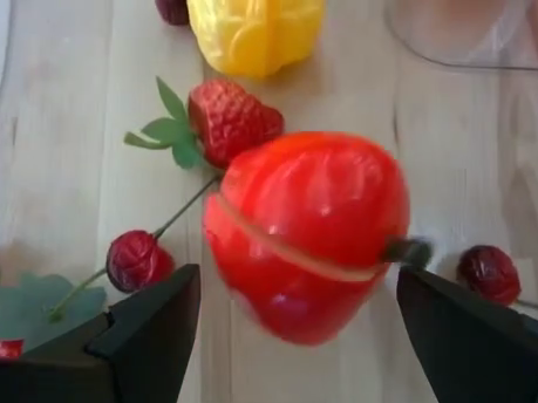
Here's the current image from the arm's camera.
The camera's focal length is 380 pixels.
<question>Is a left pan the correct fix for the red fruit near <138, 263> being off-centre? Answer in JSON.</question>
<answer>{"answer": "yes"}</answer>
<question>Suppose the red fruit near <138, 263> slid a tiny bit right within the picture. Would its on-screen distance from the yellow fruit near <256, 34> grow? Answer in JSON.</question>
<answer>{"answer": "no"}</answer>
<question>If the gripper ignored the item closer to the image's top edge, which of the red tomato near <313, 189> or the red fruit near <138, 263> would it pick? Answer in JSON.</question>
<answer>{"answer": "the red fruit"}</answer>
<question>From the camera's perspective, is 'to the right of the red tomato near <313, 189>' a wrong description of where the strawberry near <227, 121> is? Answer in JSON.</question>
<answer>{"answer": "yes"}</answer>
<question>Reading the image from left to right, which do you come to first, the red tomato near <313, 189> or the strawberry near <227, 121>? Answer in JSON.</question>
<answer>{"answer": "the strawberry"}</answer>
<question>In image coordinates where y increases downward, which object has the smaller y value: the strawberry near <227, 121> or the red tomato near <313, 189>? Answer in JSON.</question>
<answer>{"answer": "the strawberry"}</answer>
